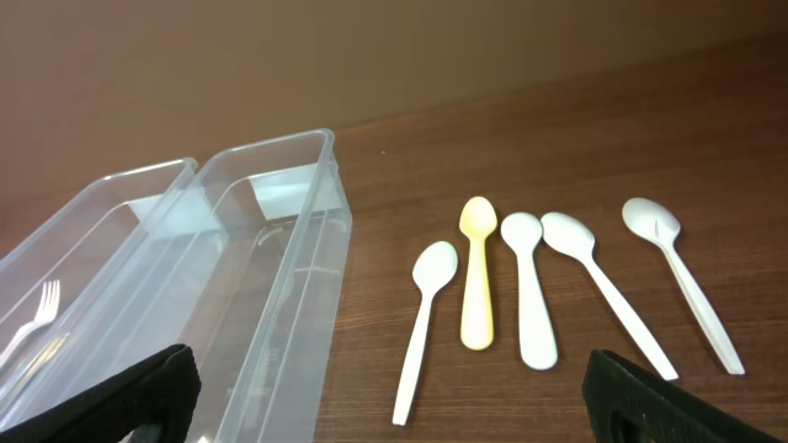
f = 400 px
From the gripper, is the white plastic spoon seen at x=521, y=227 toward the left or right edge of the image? right
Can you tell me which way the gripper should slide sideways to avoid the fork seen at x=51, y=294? right
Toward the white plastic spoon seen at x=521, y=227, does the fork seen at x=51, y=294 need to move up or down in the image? up
